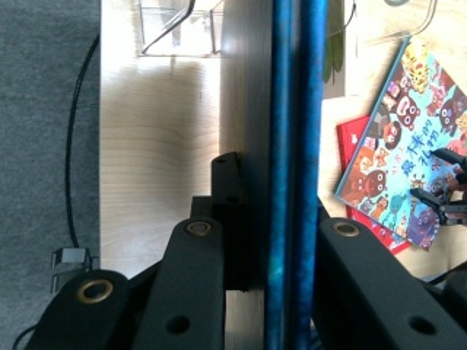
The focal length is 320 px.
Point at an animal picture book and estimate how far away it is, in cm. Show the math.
Location: (425, 117)
Endpoints: (381, 223), (448, 74)
Span in the image = sqrt((448 - 381)^2 + (223 - 74)^2) = 163 px
Real span ≈ 26.5 cm
Distance from the camera = focal length * real span / span in the image = 320 * 26.5 / 163 = 52.0 cm
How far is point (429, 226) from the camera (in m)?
0.55
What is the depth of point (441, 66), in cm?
49.6
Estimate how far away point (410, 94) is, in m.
0.47
